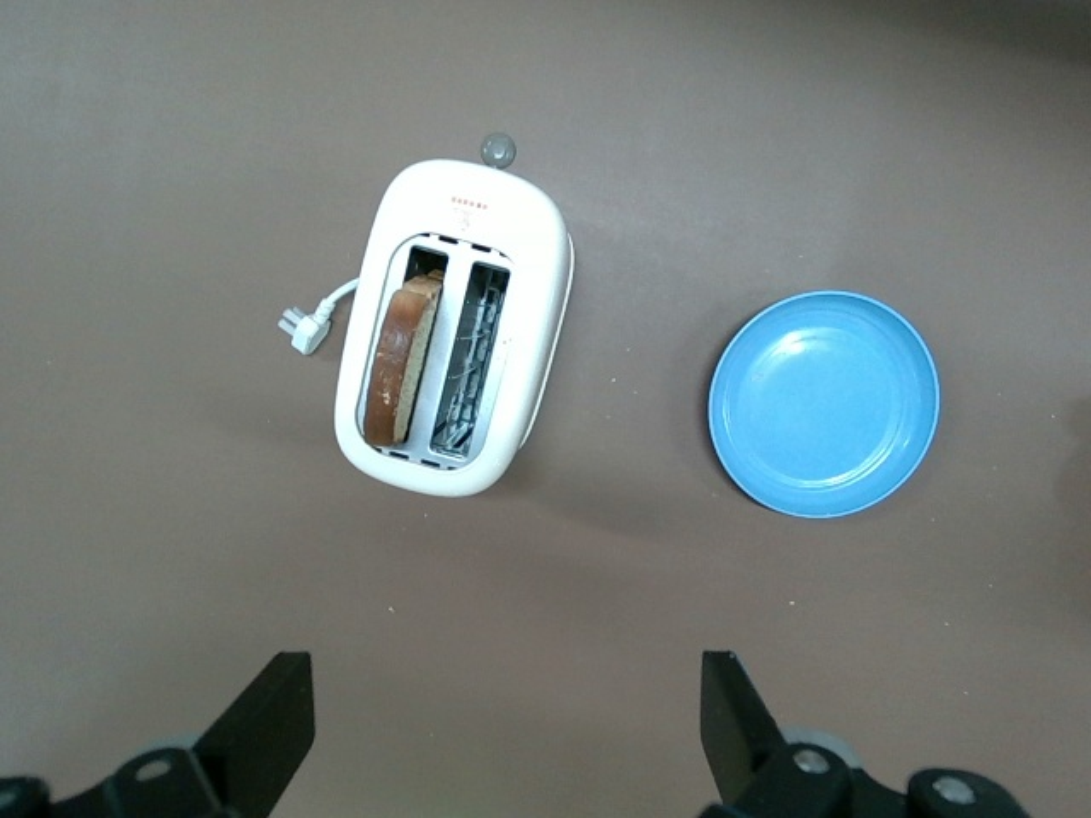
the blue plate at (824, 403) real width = 199 millimeters
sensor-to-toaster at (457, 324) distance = 434 millimeters
